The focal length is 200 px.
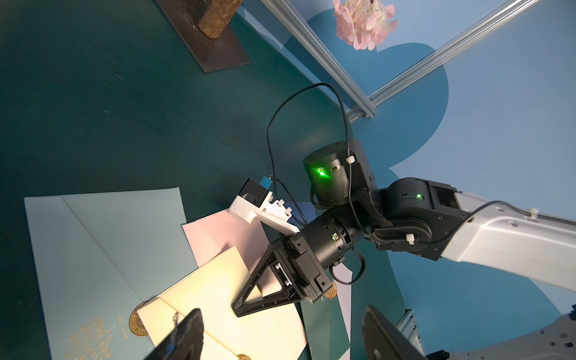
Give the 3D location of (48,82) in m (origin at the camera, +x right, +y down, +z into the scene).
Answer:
(-0.204, -0.093, 0.175)

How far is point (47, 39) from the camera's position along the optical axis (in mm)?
183

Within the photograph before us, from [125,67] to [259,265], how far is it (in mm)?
257

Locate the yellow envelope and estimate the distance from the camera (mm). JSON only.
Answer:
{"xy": [211, 290], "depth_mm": 222}

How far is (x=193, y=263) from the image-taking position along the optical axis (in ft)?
0.711

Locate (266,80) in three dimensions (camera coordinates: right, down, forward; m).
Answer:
(-0.038, -0.227, 0.423)

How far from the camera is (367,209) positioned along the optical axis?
0.224m

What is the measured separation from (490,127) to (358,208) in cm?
59.4

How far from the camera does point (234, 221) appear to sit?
26.8 centimetres

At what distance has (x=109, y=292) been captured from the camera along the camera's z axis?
16.4cm

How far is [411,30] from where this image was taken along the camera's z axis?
52.9 cm

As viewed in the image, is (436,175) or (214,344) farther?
(436,175)

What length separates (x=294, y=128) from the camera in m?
0.449

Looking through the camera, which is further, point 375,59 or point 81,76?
point 375,59

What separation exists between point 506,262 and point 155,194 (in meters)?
0.347

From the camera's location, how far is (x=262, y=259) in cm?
23.9

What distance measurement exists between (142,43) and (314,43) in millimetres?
366

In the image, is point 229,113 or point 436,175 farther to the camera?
point 436,175
